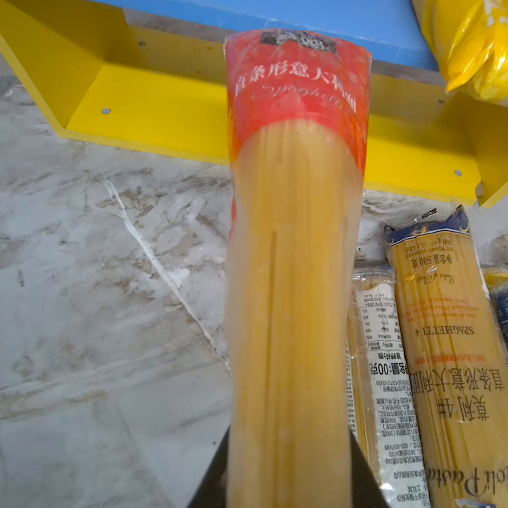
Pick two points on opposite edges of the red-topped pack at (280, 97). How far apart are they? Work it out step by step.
Actual span ≈ 6.6 cm
Endpoints: (227, 94), (368, 102)
Span in pixels = √((368 − 227)² + (102 − 94)²) = 141 px
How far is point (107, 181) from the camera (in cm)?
30.2
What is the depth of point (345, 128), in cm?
11.0
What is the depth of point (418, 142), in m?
0.372
